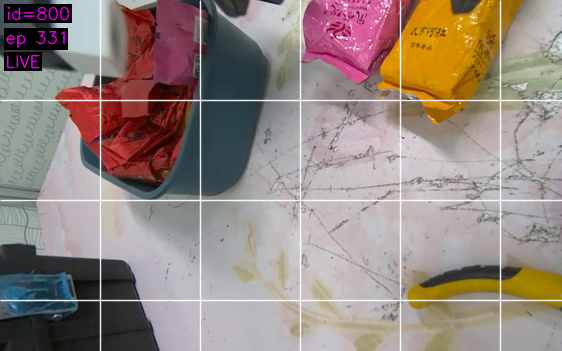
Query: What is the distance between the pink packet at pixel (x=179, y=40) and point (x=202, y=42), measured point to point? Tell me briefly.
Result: Around 16 millimetres.
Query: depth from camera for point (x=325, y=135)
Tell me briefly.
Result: Close to 248 millimetres.
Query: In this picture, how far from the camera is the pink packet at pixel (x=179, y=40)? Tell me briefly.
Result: It's roughly 253 millimetres from the lens.
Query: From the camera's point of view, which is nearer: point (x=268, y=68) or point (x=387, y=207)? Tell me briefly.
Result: Looks like point (x=387, y=207).
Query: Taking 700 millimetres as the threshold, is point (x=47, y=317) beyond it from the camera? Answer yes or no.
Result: No.
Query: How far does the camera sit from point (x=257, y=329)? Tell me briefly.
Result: Approximately 266 millimetres.
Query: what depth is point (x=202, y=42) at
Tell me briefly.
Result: I'd say 262 millimetres.
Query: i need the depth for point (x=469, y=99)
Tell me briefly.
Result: About 156 millimetres.
